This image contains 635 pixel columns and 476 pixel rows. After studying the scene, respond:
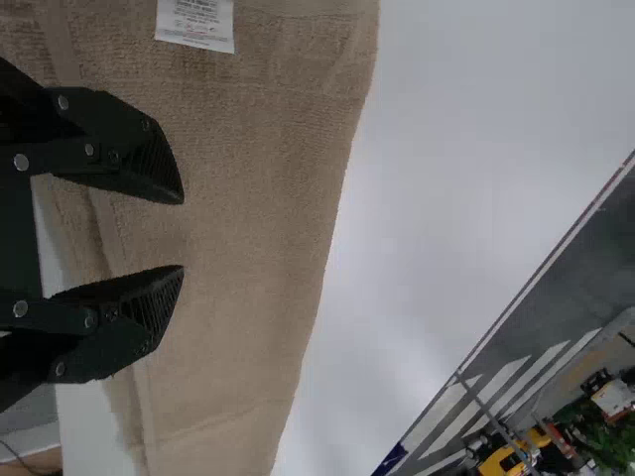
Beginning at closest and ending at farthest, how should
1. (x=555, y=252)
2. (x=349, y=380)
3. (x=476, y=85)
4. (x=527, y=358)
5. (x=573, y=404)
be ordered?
(x=476, y=85) → (x=349, y=380) → (x=555, y=252) → (x=527, y=358) → (x=573, y=404)

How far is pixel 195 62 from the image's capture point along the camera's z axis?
19.9cm

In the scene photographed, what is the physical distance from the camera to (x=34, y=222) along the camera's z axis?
0.208m

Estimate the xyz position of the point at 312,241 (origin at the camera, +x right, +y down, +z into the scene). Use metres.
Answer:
(-0.004, 0.006, 0.310)

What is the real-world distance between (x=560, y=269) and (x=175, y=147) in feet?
11.762

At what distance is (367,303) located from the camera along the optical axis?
0.425m

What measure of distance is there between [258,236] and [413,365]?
1.373 ft

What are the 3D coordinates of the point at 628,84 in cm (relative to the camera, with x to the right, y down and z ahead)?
(30.5, -14.7, 37.8)

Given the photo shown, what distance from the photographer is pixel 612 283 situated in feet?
13.754

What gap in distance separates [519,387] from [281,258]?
20.524ft

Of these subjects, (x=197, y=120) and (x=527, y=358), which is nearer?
(x=197, y=120)

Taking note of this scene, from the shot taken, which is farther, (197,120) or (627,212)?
(627,212)

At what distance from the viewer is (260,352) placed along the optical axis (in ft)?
1.201

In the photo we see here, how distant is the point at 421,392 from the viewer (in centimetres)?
70.6

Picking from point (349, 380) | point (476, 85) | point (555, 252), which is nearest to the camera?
point (476, 85)

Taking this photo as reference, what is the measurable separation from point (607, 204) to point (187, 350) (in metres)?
3.284

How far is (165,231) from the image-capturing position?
0.248m

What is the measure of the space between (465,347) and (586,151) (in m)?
0.369

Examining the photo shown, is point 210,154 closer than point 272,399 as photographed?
Yes

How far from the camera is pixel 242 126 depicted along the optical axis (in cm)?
23.1

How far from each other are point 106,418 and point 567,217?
0.571 metres

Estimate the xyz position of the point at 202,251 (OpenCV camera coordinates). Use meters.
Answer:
(-0.079, 0.012, 0.271)

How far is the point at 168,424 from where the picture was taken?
37.1 cm
